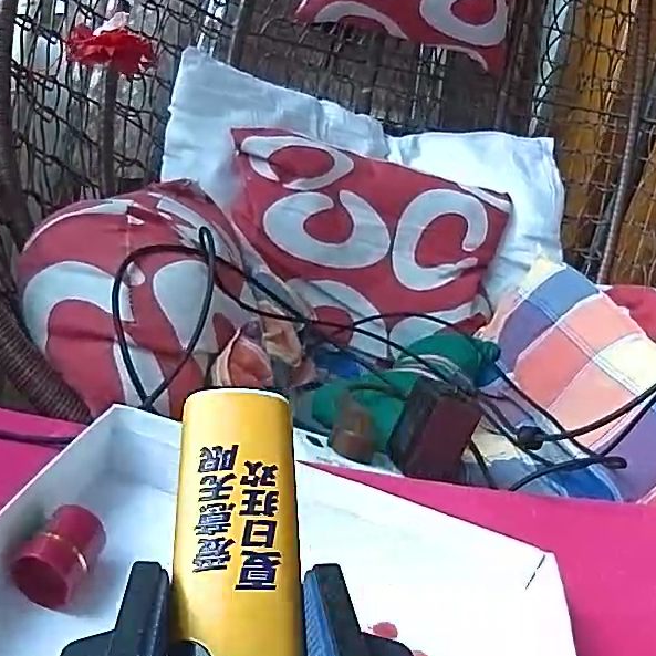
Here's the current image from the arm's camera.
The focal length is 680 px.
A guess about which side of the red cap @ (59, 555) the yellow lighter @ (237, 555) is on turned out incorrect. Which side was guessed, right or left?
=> left
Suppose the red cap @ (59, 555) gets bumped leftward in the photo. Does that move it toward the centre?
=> no
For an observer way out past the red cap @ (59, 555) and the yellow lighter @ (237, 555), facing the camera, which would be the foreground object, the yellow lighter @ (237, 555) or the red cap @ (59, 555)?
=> the red cap
